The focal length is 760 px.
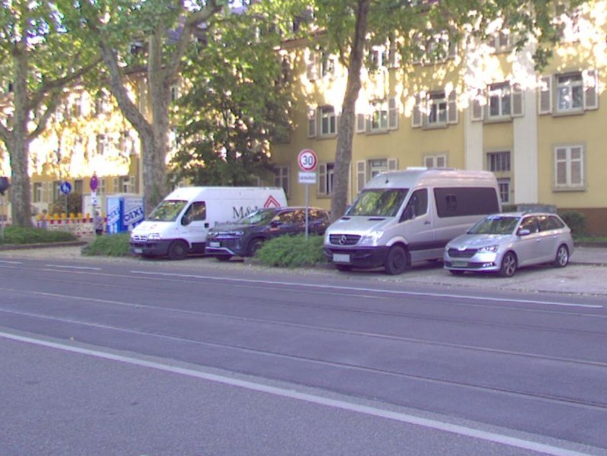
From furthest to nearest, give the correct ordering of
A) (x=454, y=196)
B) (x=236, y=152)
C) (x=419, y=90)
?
1. (x=236, y=152)
2. (x=419, y=90)
3. (x=454, y=196)

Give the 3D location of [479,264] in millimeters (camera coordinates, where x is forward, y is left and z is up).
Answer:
(16784, -3971, -815)

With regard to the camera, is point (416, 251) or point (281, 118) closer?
point (416, 251)

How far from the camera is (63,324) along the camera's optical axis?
10.8 meters

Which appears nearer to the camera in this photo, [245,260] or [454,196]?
[454,196]

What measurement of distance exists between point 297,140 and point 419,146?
835cm

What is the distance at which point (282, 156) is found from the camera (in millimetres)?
41311

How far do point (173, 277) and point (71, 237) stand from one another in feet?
88.5

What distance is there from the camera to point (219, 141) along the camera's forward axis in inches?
1482

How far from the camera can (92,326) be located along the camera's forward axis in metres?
10.5

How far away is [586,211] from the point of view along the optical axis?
1117 inches

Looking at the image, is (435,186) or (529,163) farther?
(529,163)

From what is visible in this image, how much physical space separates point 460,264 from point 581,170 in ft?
45.3

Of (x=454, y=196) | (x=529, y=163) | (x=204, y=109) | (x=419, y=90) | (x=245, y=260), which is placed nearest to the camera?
(x=454, y=196)

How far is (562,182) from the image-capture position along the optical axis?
2913 cm

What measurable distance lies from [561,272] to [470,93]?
15329 millimetres

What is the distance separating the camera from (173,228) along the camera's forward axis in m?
25.2

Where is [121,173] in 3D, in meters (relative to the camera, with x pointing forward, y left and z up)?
(52.25, 11.81, 3.52)

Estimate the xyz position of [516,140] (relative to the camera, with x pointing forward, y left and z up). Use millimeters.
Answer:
(30487, -8849, 3515)

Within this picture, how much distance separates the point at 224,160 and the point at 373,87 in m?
8.49

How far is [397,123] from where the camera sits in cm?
3538

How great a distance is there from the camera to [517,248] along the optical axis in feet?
56.5

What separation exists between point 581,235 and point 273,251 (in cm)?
1231
